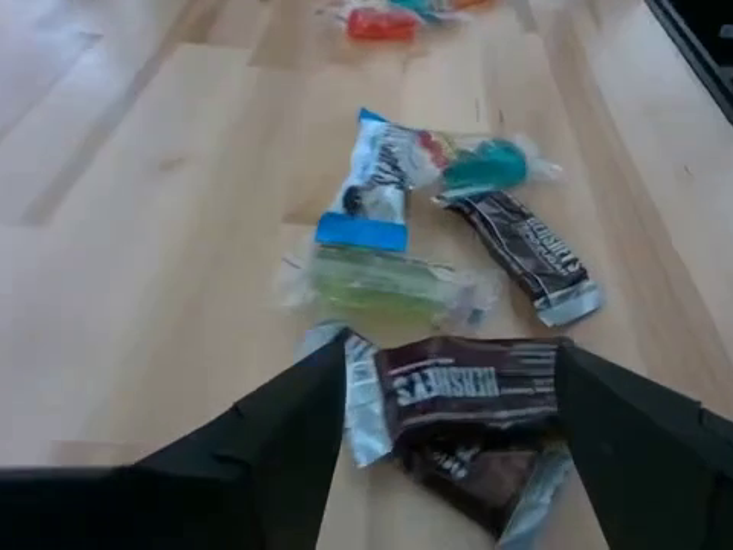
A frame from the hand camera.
the surface at (x=570, y=118) to the surface at (x=145, y=234) depth separation:
6.5 cm.
the surface at (x=516, y=275) camera range:
17.6 cm.
the surface at (x=248, y=80) vs the surface at (x=139, y=347) farther:
The surface at (x=248, y=80).
camera depth of the surface at (x=442, y=236):
19.8 cm.
depth of the surface at (x=333, y=98):
26.4 cm.
the surface at (x=516, y=275) → the surface at (x=139, y=347) length:
12.9 cm.
the surface at (x=145, y=234) to the surface at (x=333, y=98) dist:
12.3 cm.
